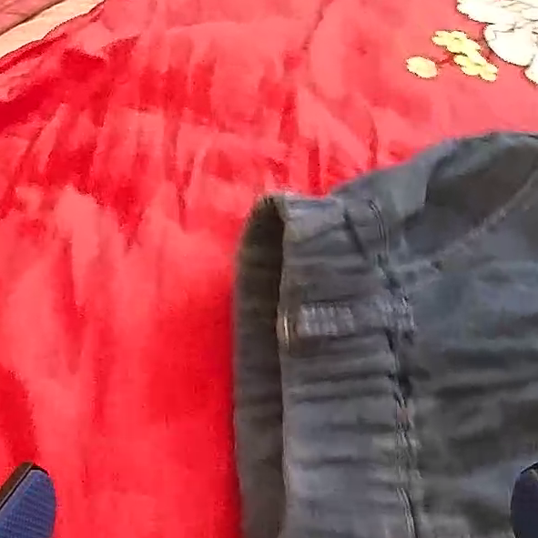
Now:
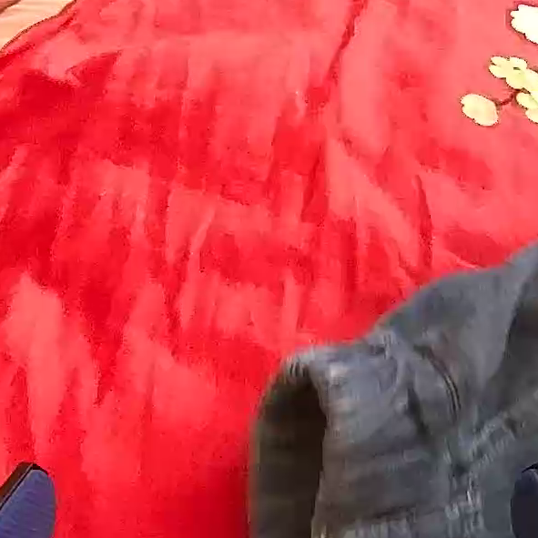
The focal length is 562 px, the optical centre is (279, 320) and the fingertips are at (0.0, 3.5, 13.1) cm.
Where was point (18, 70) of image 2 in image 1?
[60, 49]
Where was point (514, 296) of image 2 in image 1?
[431, 166]
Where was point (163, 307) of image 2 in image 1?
[174, 197]
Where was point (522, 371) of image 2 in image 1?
[445, 232]
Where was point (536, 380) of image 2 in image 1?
[457, 236]
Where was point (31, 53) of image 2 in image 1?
[68, 39]
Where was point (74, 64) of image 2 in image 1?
[104, 45]
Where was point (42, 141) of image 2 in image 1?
[80, 98]
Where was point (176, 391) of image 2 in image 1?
[182, 247]
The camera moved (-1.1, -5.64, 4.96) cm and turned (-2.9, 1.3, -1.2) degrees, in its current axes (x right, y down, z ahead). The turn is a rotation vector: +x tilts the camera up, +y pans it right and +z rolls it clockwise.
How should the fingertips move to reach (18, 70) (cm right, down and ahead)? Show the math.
Match in image 1: (60, 49)
Lens distortion: too large to triangulate
Depth by eye: about 20.1 cm
Right of the camera: about -10.9 cm
Down from the camera: about -10.5 cm
Offset = (right, down, depth) - fingertips = (-10.9, -10.5, 20.1) - (0.0, 3.5, 13.1) = (-10.9, -14.0, 7.0) cm
Between the fingers? no
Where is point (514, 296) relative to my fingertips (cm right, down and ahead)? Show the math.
Match in image 1: (431, 166)
Lens distortion: significant, but it mostly cancels in the depth
Corrected for the turn = (431, 166) rotated by (2.9, -1.3, 1.2) degrees = (423, 139)
Parallax in y = 139 - 296 = -157 px
Pixels from centre = 139 - 320 = -181 px
Depth = (focal length * move down - pixels from centre * move ahead) / parallax = (562 * (-5.64) - (-181) * 4.96) / (-157) = (-3169.68 - (-897.76)) / (-157) = -2271.92 / (-157) = 14.5 cm
Right of the camera: about 6.5 cm
Down from the camera: about -0.7 cm
Offset = (right, down, depth) - fingertips = (6.5, -0.7, 14.5) - (0.0, 3.5, 13.1) = (6.5, -4.2, 1.4) cm
Between the fingers? no
